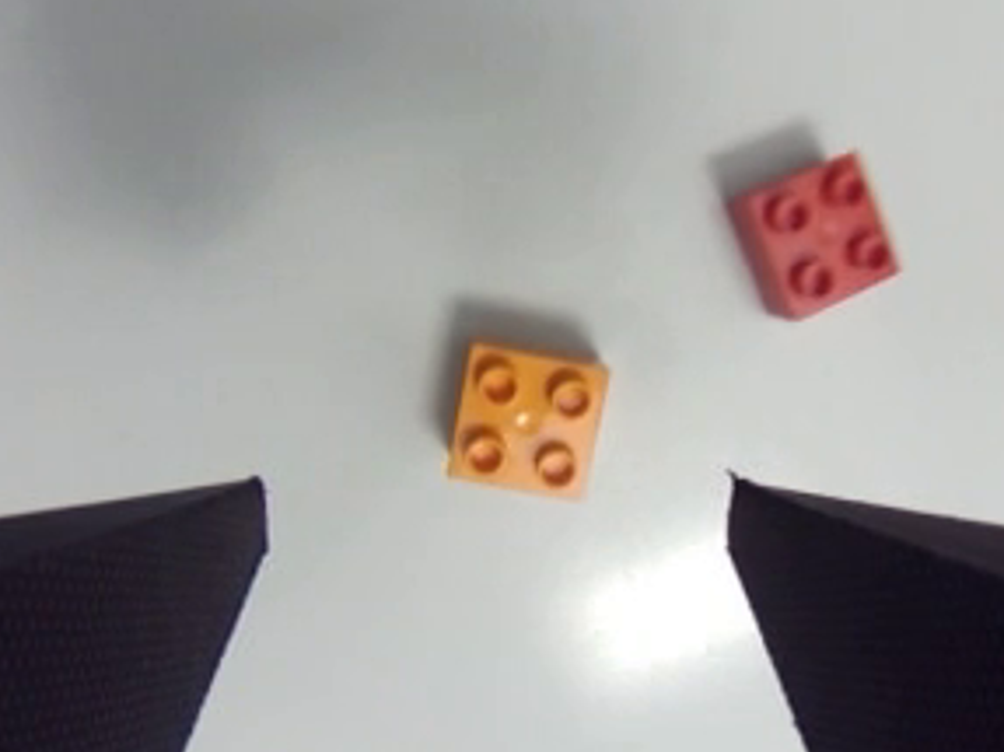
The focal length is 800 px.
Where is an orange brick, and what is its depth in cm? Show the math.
Position in the image: (526, 421)
Edges: (460, 409), (597, 435)
Size in pixels = √((597 - 460)² + (435 - 409)²) = 139 px
Actual size ≈ 3.1 cm
Depth = focal length × actual size / size in pixels = 800 × 3.1 / 139 = 17.8 cm
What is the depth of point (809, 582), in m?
0.087
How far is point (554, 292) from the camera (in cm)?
19.2
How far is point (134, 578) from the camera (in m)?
0.075
